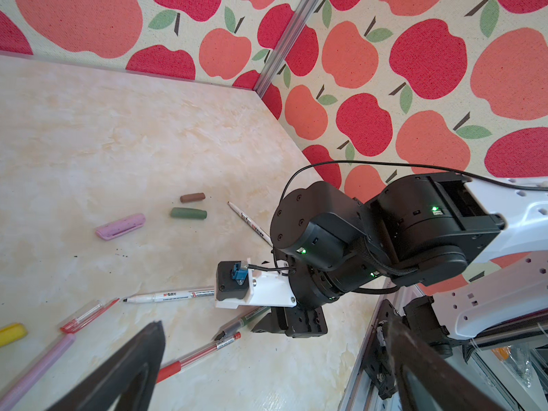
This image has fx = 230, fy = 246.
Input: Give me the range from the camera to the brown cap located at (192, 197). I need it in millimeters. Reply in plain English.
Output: In this image, the depth of the brown cap located at (192, 197) is roughly 403 mm.
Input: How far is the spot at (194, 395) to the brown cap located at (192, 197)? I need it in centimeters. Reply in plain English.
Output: The straight-line distance between the spot at (194, 395) and the brown cap located at (192, 197) is 26.1 cm.
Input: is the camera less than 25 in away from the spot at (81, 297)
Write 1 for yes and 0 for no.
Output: 1
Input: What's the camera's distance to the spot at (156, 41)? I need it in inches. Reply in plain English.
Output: Looking through the camera, the spot at (156, 41) is about 20.6 in away.
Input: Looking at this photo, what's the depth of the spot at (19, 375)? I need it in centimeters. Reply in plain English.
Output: Relative to the camera, the spot at (19, 375) sits at a depth of 20.5 cm.
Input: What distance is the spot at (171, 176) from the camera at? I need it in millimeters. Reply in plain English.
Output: Looking through the camera, the spot at (171, 176) is about 411 mm away.
